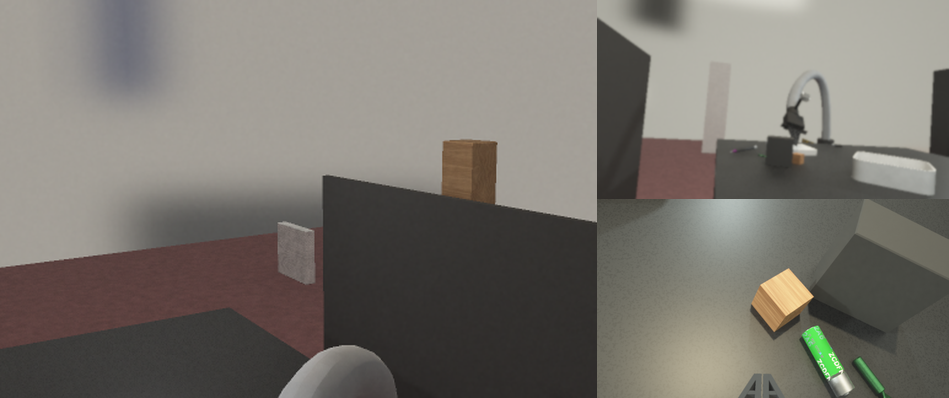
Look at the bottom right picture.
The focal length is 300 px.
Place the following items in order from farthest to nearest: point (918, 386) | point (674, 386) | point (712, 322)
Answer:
point (918, 386), point (712, 322), point (674, 386)

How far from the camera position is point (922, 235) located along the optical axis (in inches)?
7.76

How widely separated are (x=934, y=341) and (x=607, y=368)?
253 millimetres

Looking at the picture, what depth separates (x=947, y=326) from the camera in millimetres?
273

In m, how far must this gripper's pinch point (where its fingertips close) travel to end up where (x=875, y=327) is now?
0.129

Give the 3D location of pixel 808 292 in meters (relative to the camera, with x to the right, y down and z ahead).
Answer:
(0.026, -0.005, 0.212)

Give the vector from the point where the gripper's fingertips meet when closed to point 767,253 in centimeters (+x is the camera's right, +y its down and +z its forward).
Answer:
(0.1, -8.2, 9.6)

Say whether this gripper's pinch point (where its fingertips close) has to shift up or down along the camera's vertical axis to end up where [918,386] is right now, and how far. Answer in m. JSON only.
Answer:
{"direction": "down", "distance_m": 0.026}

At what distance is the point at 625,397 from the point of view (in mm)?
173

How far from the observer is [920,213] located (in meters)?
0.349

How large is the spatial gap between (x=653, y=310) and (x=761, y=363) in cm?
8.2

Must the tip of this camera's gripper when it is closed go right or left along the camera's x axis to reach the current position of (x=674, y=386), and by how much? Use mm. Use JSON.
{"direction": "left", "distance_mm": 55}

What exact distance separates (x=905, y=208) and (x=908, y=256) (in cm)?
19.3

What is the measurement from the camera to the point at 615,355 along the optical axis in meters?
0.182

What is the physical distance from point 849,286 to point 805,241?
75 mm

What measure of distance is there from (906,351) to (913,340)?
14mm

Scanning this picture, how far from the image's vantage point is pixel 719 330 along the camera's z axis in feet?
0.685

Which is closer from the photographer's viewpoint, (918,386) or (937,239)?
(937,239)

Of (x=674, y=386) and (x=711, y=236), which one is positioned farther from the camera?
(x=711, y=236)

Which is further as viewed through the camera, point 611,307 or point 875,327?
point 875,327

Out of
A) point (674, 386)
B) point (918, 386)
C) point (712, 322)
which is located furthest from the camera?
point (918, 386)

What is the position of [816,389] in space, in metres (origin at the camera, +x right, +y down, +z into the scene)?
(0.031, 0.064, 0.208)

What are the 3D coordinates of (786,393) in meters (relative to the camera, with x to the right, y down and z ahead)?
(0.009, 0.064, 0.200)

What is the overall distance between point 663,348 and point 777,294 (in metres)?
0.083

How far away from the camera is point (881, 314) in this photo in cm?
23.1

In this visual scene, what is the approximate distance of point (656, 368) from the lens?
185 mm

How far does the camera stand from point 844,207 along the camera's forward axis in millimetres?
314
